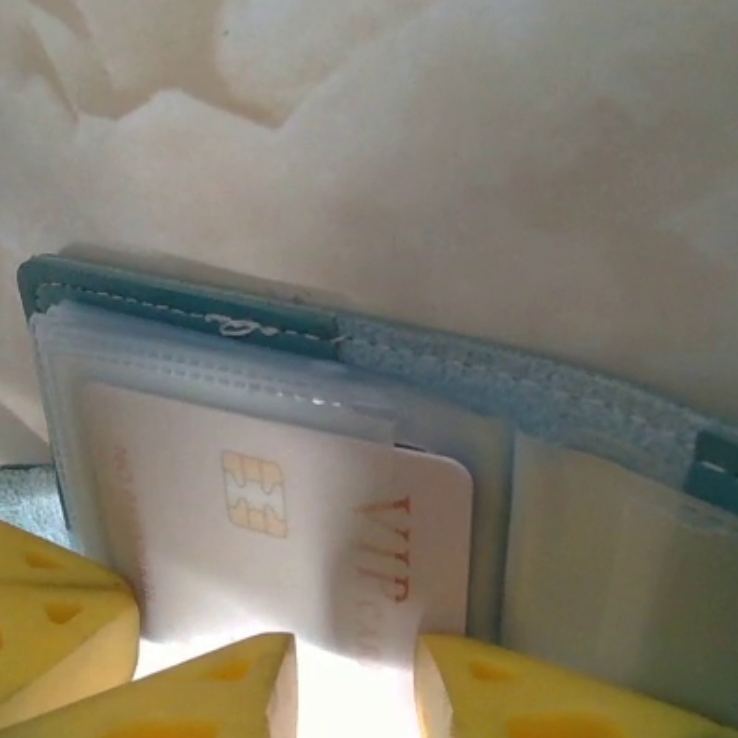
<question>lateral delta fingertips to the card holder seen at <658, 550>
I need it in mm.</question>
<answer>Right: 28 millimetres.</answer>
